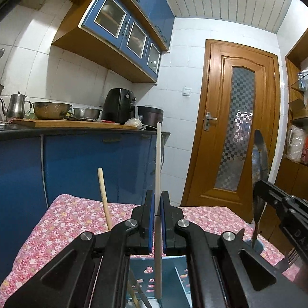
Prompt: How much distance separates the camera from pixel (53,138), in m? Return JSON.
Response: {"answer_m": 0.393}

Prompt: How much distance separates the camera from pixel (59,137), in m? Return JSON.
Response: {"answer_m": 0.415}

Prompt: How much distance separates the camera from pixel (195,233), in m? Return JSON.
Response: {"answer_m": 0.069}

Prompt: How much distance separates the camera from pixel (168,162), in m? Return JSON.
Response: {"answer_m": 1.546}

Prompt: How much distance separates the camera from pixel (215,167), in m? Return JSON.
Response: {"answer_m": 1.349}

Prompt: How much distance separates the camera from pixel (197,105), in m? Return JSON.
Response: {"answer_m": 1.369}

